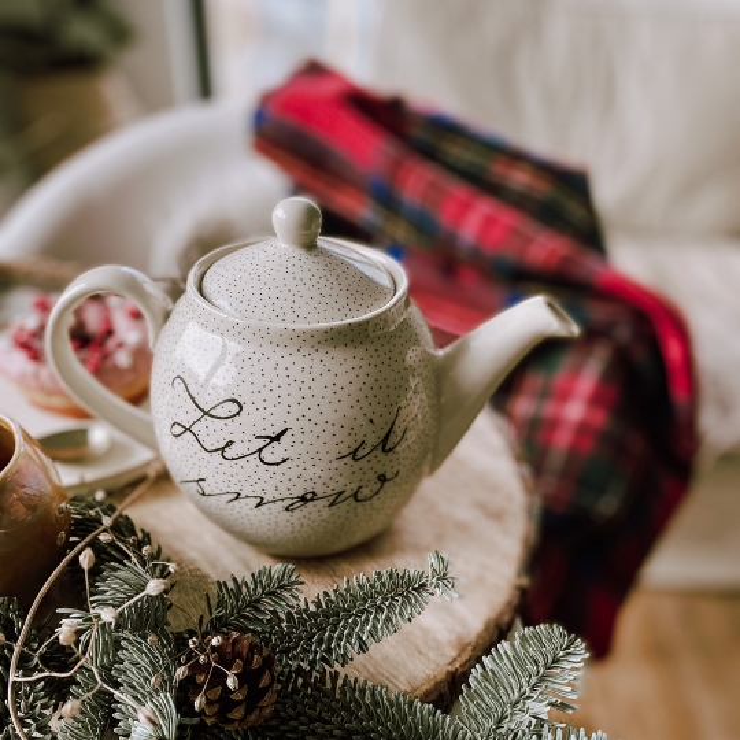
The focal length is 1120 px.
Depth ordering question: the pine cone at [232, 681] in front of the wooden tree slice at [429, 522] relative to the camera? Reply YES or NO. YES.
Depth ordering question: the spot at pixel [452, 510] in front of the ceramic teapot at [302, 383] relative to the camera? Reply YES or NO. NO.
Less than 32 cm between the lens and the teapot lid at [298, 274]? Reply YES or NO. NO.
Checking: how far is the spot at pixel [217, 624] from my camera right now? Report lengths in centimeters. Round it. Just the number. 43
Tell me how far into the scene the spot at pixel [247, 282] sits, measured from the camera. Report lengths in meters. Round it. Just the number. 0.45
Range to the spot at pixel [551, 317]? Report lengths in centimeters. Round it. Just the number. 47
